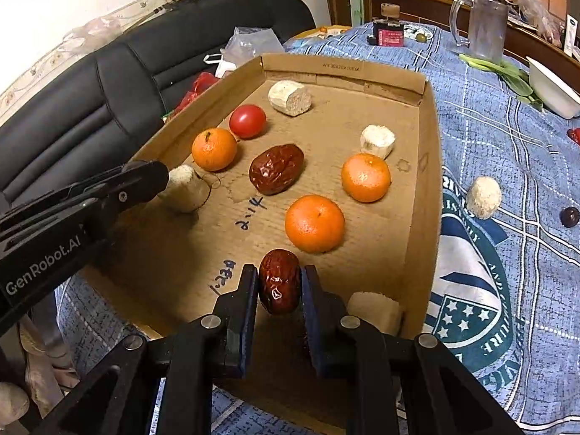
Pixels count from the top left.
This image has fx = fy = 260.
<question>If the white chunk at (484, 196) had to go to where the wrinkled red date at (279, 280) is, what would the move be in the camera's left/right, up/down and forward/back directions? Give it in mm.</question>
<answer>Left 144 millimeters, down 39 millimeters and back 27 millimeters</answer>
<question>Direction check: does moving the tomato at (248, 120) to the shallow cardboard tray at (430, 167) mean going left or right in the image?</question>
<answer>Right</answer>
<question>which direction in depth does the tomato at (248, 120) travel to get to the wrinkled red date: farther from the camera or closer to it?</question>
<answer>Closer</answer>
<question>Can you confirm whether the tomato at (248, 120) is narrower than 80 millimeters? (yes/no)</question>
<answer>Yes</answer>
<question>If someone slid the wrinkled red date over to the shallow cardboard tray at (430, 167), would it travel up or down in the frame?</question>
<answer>Up</answer>
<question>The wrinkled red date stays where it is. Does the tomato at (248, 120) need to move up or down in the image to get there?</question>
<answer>Down</answer>
